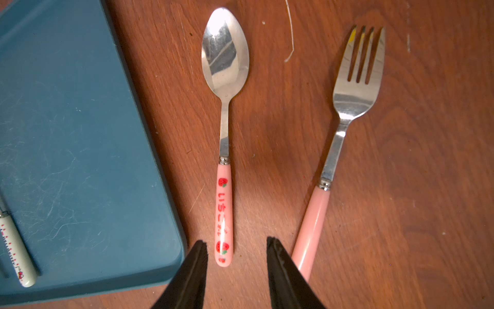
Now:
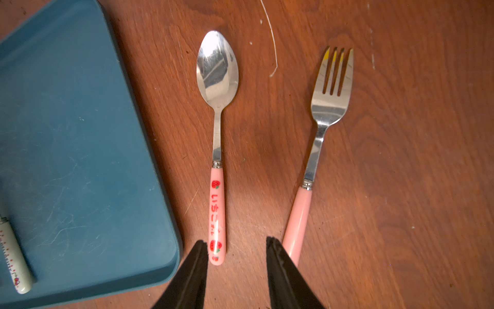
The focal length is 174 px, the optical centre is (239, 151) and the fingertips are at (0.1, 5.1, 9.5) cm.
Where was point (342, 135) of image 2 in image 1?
[367, 129]
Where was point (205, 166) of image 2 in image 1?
[211, 162]
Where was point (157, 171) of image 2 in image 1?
[159, 167]
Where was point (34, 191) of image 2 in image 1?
[33, 185]
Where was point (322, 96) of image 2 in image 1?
[346, 84]
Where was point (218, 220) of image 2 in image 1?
[224, 221]
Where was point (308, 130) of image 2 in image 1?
[327, 123]
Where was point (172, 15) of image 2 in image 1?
out of view
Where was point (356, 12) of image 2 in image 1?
out of view
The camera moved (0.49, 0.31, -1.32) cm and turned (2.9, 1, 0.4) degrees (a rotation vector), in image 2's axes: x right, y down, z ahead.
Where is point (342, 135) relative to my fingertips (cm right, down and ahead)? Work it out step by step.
Match in image 1: (367, 129)
Lens distortion: small
Without the rotation = (367, 129) rotated by (-2.9, -1, -0.4) degrees = (362, 137)
Disparity in x = 362 - 342 = 20 px
Pixels from centre = 362 - 239 = 123 px
Depth = (focal length * move right - pixels from centre * move ahead) / disparity = (174 * 0.49 - 123 * (-1.32)) / 20 = (85.26 - (-162.36)) / 20 = 247.62 / 20 = 12.4 cm
Right of the camera = (x - centre x) * depth / focal length = (342 - 239) * 12.4 / 174 = 7.3 cm
Down from the camera = (y - centre y) * depth / focal length = (135 - 151) * 12.4 / 174 = -1.1 cm
Offset = (right, down, depth) - fingertips = (7.3, -1.1, 12.4) - (0.1, 5.1, 9.5) = (7.2, -6.2, 2.9) cm
If I closed now, would that point be between the fingertips? no
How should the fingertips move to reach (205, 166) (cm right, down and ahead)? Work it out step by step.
Match in image 1: (211, 162)
Lens distortion: small
Without the rotation = (211, 162) rotated by (-2.9, -1, -0.4) degrees = (208, 171)
Disparity in y = 171 - 166 = 5 px, too small to triangulate
Depth by eye: about 15.3 cm
Right of the camera = (x - centre x) * depth / focal length = (205 - 239) * 15.3 / 174 = -3.0 cm
Down from the camera = (y - centre y) * depth / focal length = (166 - 151) * 15.3 / 174 = 1.3 cm
Offset = (right, down, depth) - fingertips = (-3.0, 1.3, 15.3) - (0.1, 5.1, 9.5) = (-3.1, -3.8, 5.8) cm
If I closed now, would that point be between the fingertips? no
